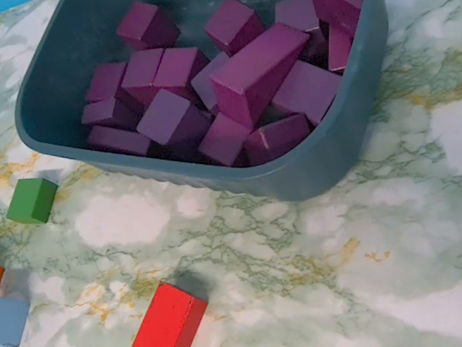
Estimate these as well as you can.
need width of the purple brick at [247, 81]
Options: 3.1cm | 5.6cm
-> 3.1cm
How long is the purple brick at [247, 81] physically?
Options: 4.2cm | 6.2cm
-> 6.2cm
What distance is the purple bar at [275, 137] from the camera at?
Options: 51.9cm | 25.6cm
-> 25.6cm
